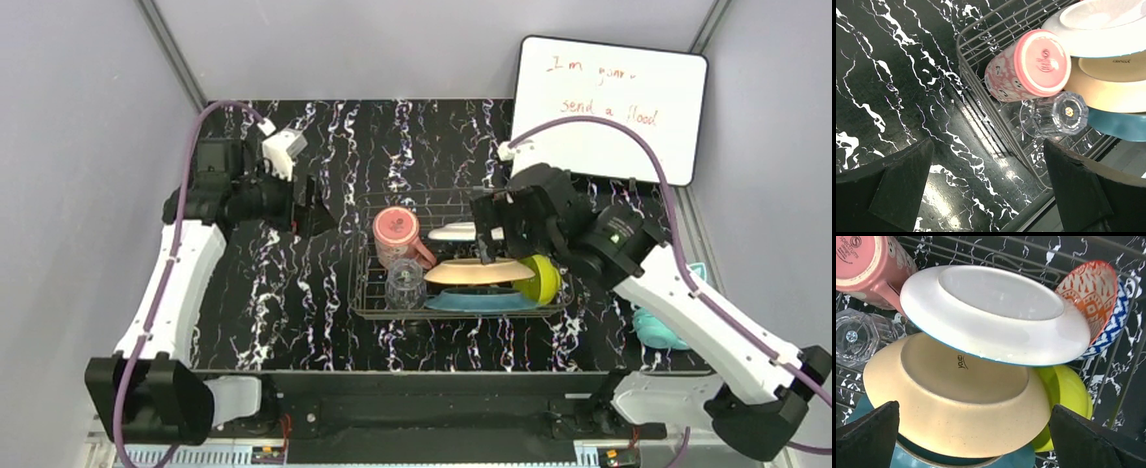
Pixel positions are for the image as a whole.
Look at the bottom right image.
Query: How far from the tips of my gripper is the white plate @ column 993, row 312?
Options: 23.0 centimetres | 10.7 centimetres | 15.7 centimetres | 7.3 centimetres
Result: 10.7 centimetres
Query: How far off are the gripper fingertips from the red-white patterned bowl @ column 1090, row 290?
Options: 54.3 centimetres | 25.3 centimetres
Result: 25.3 centimetres
